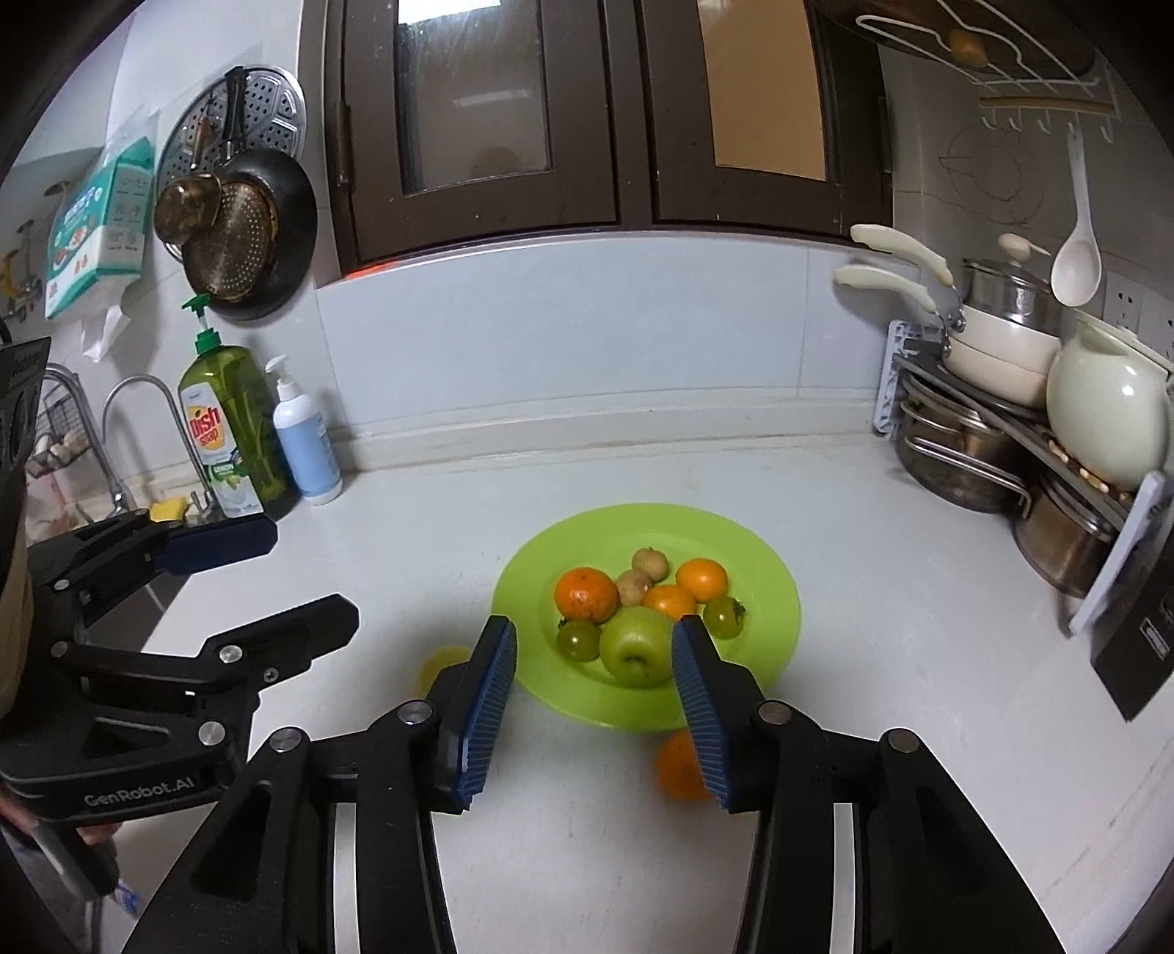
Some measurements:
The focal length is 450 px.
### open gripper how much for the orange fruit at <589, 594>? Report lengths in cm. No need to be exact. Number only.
4

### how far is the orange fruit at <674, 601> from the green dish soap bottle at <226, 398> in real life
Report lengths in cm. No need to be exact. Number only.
50

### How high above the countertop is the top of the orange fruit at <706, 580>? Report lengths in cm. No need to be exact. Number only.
3

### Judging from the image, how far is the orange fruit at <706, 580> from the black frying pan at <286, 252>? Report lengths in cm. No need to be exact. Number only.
54

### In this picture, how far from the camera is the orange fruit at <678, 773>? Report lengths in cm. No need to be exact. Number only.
19

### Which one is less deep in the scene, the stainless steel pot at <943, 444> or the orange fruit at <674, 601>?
orange fruit

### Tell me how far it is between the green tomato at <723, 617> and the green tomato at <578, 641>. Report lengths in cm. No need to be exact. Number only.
10

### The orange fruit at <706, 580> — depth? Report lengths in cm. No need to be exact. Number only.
31

